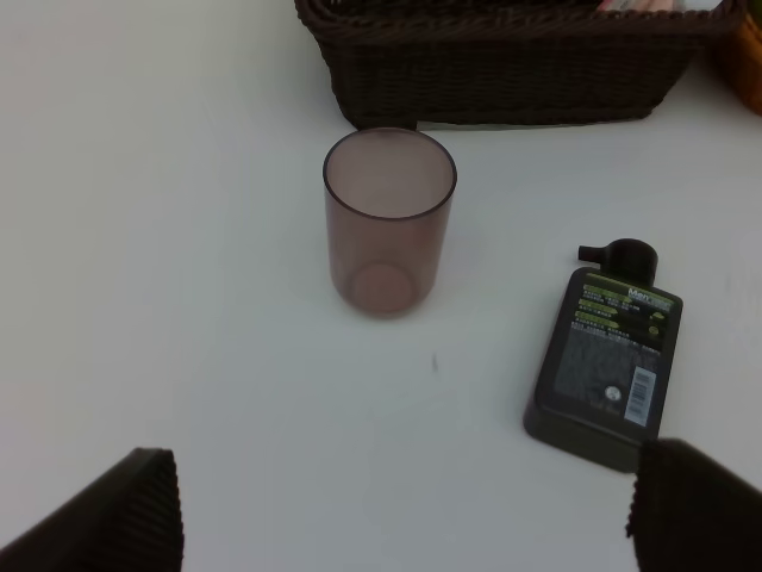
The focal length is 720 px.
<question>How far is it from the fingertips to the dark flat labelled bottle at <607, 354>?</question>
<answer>11.4 inches</answer>
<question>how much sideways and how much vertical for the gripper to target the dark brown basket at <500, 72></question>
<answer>2.9 inches to the right, 0.8 inches up</answer>
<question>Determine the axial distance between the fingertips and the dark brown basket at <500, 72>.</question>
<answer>15.7 inches</answer>
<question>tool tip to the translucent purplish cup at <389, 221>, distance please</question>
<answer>9.4 inches</answer>
